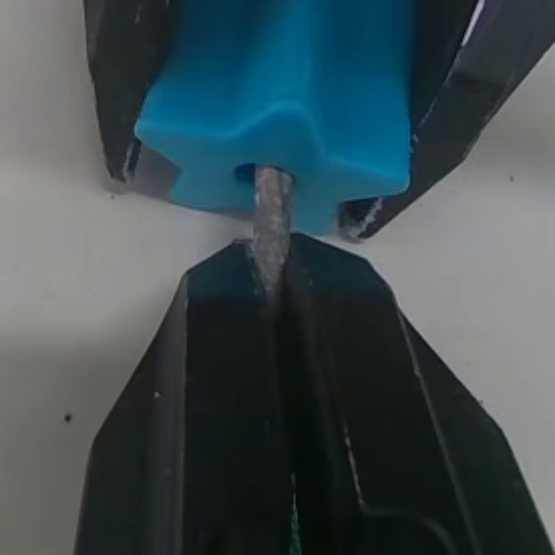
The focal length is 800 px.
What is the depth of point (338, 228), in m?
0.11
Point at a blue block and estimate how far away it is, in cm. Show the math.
Location: (288, 65)
Opposite edges: (163, 68), (408, 74)
Size in the image = sqrt((408 - 163)^2 + (74 - 68)^2) = 245 px
True size ≈ 2.9 cm
Distance from the camera = focal length * true size / size in the image = 800 * 2.9 / 245 = 9.5 cm
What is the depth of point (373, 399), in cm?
6.4
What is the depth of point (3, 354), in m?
0.10
